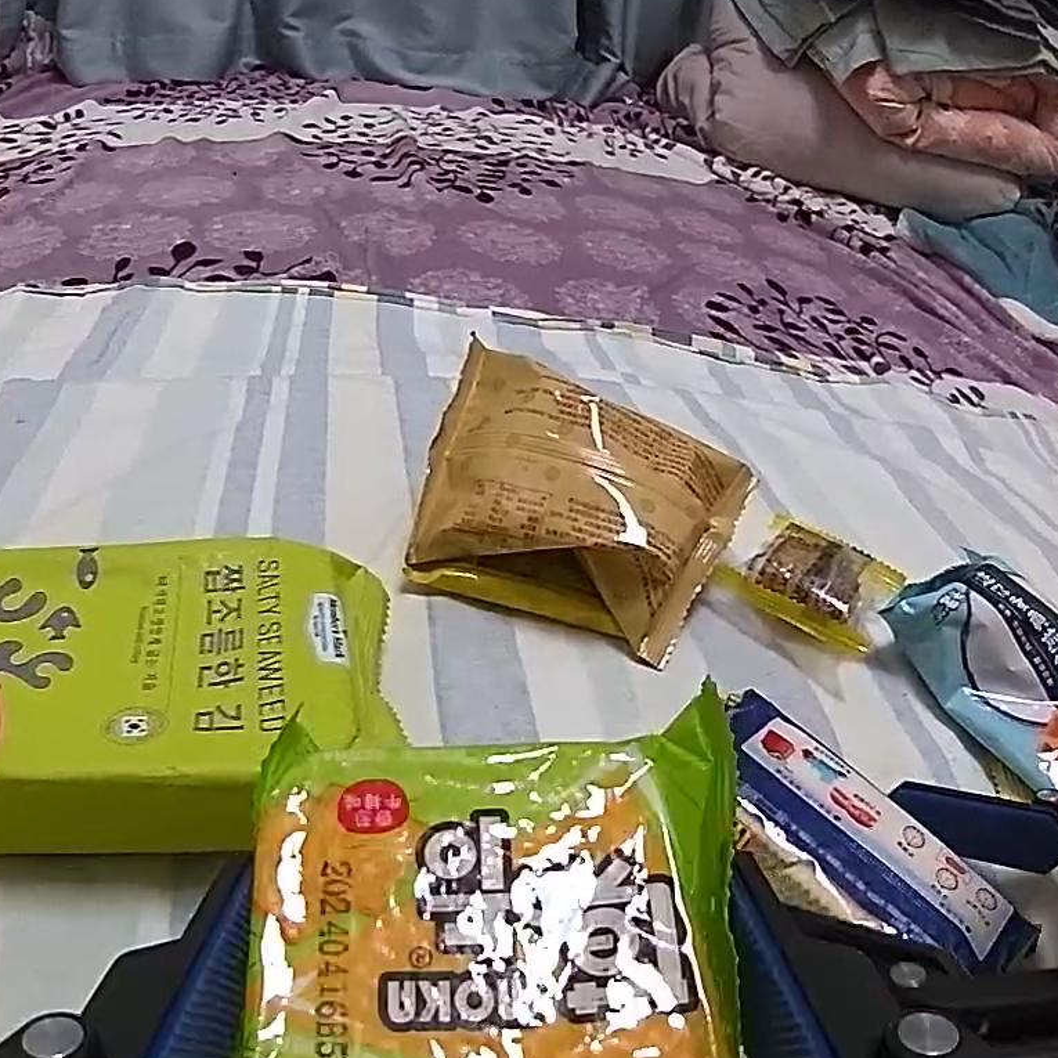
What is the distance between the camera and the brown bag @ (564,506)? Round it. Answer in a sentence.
Measured from the camera, the brown bag @ (564,506) is 0.25 m away.
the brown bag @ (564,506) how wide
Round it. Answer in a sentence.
Edge to edge, the brown bag @ (564,506) spans 0.10 m.
